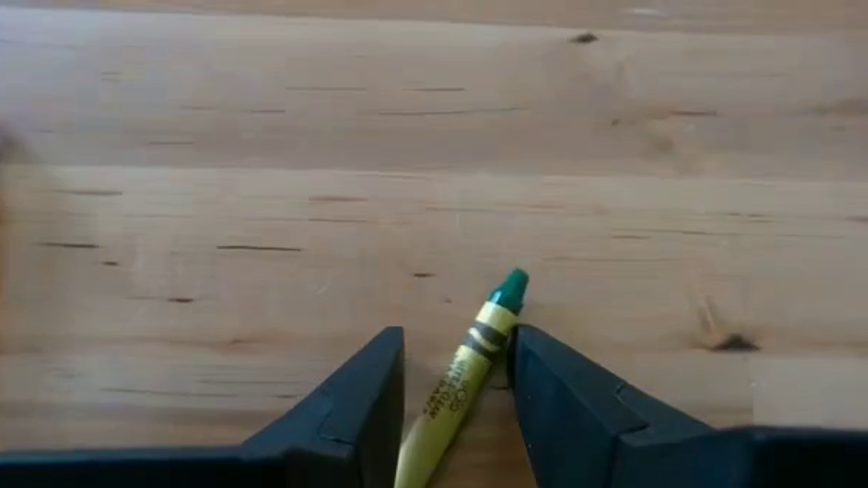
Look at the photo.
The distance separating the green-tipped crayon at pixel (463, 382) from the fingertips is 1 centimetre.
